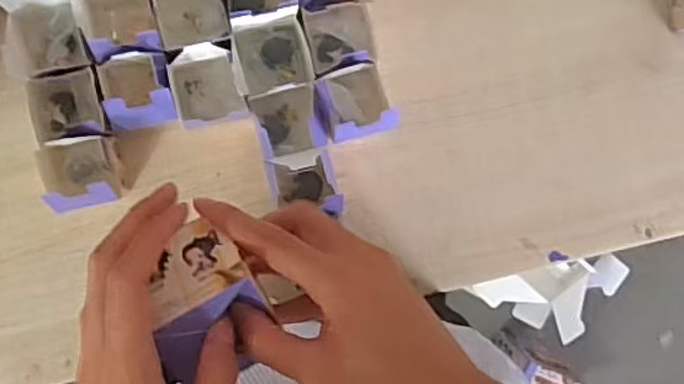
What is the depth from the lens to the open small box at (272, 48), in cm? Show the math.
Edge pixels: (244, 16), (266, 95)
Physical size parallel to the image plane ≈ 7.6 cm
Apparent size = √((266 - 244)² + (95 - 16)²) = 82 px
Focal length ≈ 710 px
Depth = focal length · physical size / apparent size = 710 · 7.6 / 82 = 65.8 cm
